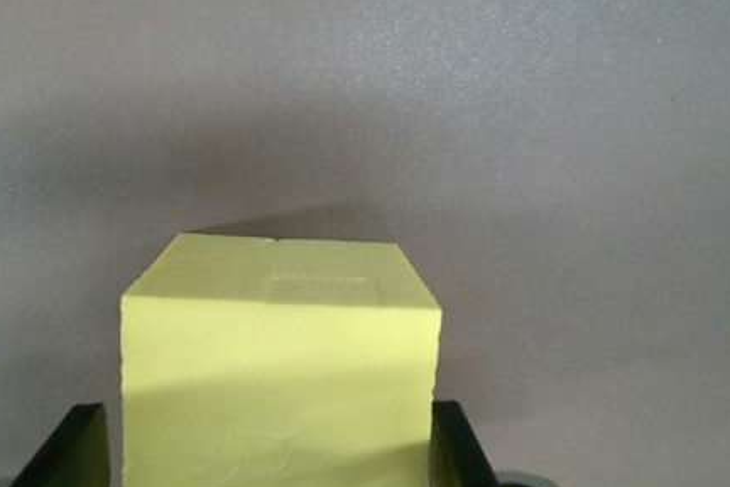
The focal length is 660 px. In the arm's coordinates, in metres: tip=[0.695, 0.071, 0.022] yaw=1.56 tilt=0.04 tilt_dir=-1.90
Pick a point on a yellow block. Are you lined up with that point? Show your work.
Yellow block: at (277, 411)
Spot straight below the gripper: (267, 423)
Offset right in the picture ~ 0.006 m
Offset up in the picture ~ 0.018 m
Picture right, in the arm's axes = (cos(yaw), sin(yaw)) = (cos(1.56), sin(1.56)) = (0.011, 1.000)
Picture up, in the arm's axes = (-sin(yaw), cos(yaw)) = (-1.000, 0.011)
Move = offset right * picture right + offset up * picture up = 0.006 * (0.011, 1.000) + 0.018 * (-1.000, 0.011) = (-0.018, 0.006) m
Goal = tip + move = (0.695, 0.071) + (-0.018, 0.006) = (0.677, 0.077) m
Length of the move = sqrt((-0.018)**2 + 0.006**2) = 0.019 m
Lined up (within 0.02 m)? 0.019 < 0.02, so yes
